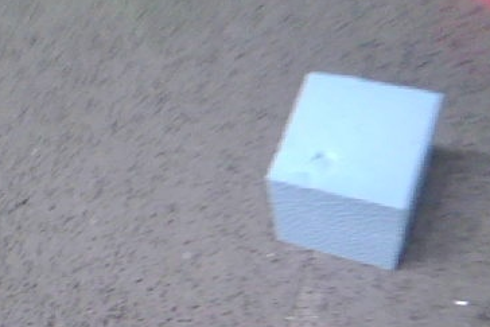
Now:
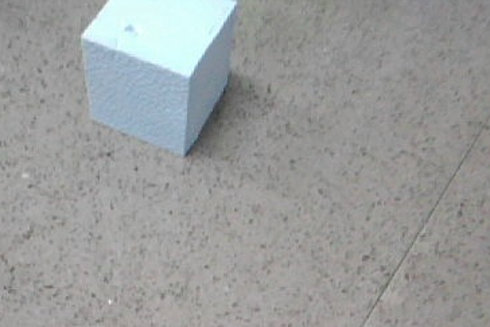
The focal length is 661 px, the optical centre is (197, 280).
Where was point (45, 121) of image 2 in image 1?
out of view
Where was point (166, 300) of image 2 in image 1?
[111, 326]
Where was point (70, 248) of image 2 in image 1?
[13, 304]
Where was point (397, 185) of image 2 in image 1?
hidden
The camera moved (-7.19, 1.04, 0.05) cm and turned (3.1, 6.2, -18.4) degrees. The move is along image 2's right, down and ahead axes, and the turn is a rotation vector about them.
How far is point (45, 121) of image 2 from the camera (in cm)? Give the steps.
In image 1: out of view, so can't triangulate
Depth: about 37.9 cm
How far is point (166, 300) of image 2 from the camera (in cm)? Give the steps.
In image 1: (111, 326)
Lens distortion: small
With the camera's turn undone = (111, 326) rotated by (-3.1, -6.2, 18.4) degrees = (21, 321)
Shift in x = 21 - 166 = -145 px
Pixels from centre = 21 - 197 = -176 px
Depth = (focal length * move right - pixels from centre * move ahead) / shift = (661 * (-7.19) - (-176) * 0.05) / (-145) = (-4752.59 - (-8.8)) / (-145) = -4743.79 / (-145) = 32.7 cm
